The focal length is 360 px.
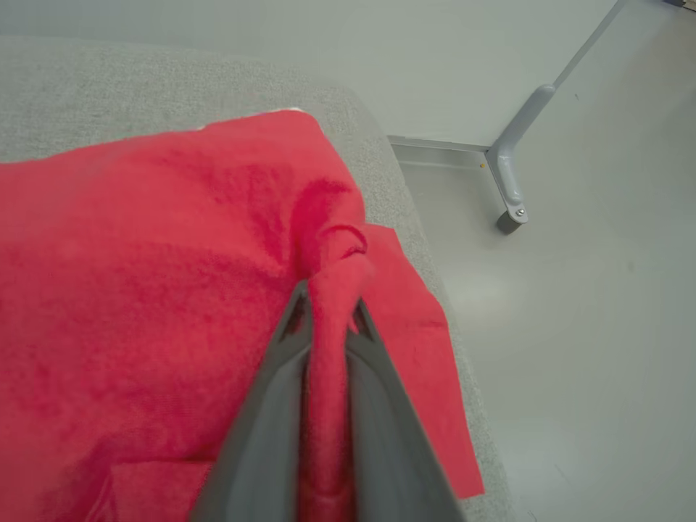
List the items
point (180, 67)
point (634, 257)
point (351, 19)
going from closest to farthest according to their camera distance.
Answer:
point (180, 67)
point (351, 19)
point (634, 257)

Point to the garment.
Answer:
(67, 290)

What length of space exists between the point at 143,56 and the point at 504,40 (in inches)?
24.58

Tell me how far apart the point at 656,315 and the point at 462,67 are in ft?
2.33

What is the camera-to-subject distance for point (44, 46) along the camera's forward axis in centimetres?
24.2

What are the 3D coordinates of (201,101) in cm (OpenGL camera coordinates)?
(-11.0, 12.1, -26.0)

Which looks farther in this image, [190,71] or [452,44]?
[452,44]

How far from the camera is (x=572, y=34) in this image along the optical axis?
0.66 metres

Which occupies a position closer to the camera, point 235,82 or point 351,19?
point 235,82

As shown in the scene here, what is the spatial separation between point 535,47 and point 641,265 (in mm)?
579

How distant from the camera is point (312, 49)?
0.59 meters

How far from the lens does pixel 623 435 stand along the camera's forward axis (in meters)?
0.65

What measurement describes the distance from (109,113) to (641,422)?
0.93 metres

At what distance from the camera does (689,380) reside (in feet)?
2.48

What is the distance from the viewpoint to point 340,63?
62.2cm

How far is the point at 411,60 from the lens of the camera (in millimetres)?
646

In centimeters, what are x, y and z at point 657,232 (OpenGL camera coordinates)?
(78.5, 7.3, -96.4)

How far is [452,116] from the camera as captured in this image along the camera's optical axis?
30.61 inches

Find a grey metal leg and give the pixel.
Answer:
(505, 167)
